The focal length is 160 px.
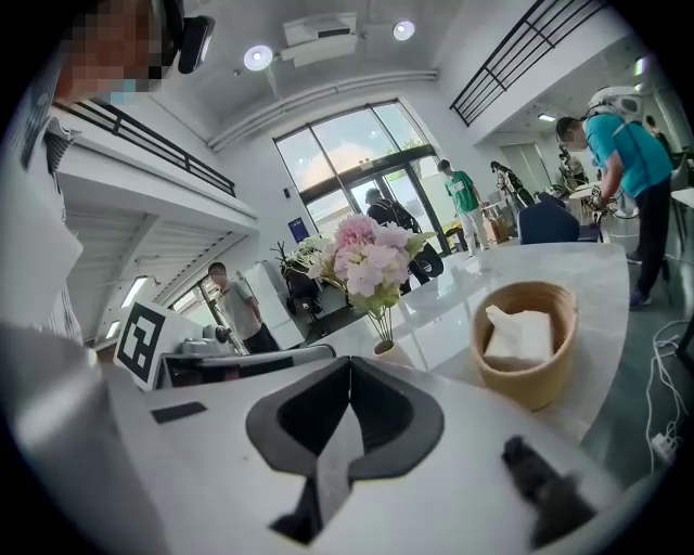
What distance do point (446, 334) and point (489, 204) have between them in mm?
4746

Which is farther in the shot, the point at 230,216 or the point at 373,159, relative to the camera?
the point at 373,159

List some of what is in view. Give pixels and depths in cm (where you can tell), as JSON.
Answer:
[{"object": "flowers", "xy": [367, 257], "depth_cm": 16.2}, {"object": "bowl", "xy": [530, 369]}]

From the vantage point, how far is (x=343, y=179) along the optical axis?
3.436 meters

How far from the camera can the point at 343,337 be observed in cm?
64.1

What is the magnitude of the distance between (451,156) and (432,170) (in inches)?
25.29

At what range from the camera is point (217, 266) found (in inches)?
58.99

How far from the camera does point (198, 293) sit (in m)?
3.551

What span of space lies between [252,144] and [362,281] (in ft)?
16.260

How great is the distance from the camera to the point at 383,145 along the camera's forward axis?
3.490m

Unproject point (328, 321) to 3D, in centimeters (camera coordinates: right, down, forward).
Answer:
(-46.4, 91.9, 331.8)

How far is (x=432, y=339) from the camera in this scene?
1.240 feet

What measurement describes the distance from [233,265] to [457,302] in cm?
402.9

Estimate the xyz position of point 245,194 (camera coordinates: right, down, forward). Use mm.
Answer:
(-2370, -1870, 3117)

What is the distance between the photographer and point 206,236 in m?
2.601

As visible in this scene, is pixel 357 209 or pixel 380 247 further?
pixel 357 209

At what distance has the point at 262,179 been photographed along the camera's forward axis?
312.7 centimetres

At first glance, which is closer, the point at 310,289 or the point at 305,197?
the point at 310,289
